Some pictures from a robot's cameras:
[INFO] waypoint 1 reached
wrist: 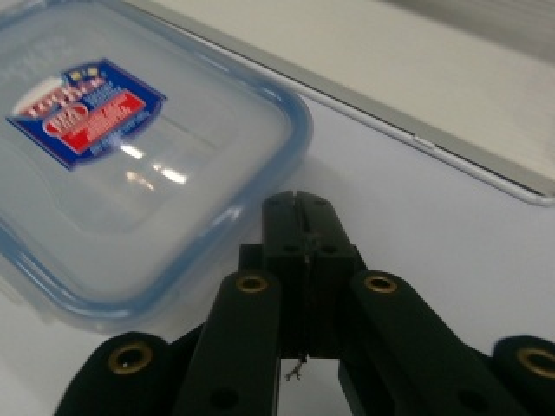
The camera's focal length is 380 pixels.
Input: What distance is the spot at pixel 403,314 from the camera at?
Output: 0.065 m
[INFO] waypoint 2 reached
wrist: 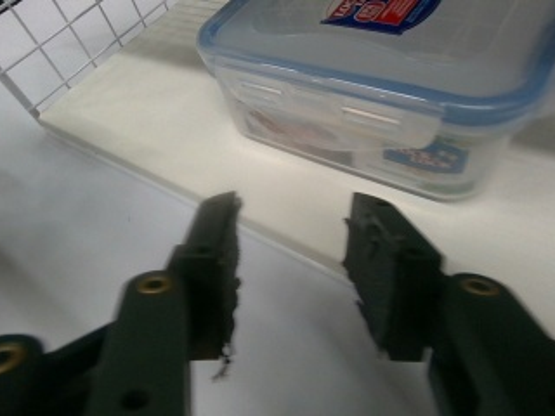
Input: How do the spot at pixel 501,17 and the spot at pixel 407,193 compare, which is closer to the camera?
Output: the spot at pixel 501,17
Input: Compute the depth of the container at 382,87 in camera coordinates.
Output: 0.112 m
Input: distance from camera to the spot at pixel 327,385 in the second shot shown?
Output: 0.126 m
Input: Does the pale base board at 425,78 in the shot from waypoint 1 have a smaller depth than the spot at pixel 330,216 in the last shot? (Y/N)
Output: N
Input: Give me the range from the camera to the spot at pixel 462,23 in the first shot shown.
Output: 0.210 m
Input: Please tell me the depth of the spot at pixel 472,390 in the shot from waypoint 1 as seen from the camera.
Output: 0.048 m
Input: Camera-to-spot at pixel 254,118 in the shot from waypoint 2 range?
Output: 0.162 m
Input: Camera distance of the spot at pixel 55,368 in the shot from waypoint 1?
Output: 0.116 m
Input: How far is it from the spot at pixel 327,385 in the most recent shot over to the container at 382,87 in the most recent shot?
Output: 0.097 m
